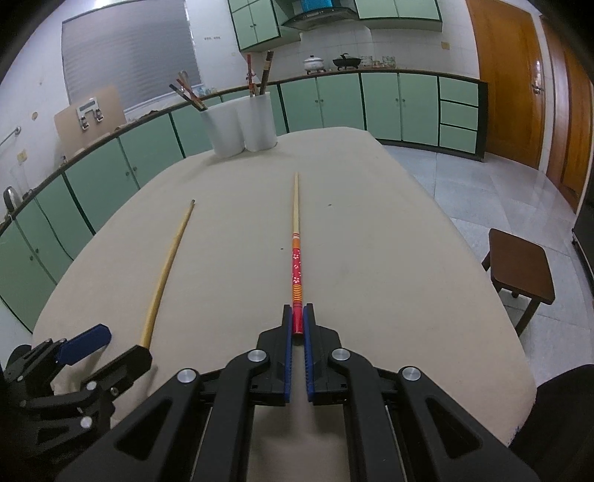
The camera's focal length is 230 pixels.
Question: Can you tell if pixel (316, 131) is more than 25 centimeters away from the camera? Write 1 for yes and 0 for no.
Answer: 1

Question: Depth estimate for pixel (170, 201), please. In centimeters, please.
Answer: 33.3 centimeters

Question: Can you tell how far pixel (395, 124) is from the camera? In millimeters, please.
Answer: 1752 millimeters

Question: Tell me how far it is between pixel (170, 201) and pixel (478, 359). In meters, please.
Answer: 0.423 meters

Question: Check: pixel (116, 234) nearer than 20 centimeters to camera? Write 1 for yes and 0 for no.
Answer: 0

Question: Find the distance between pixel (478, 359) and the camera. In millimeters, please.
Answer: 85 millimeters

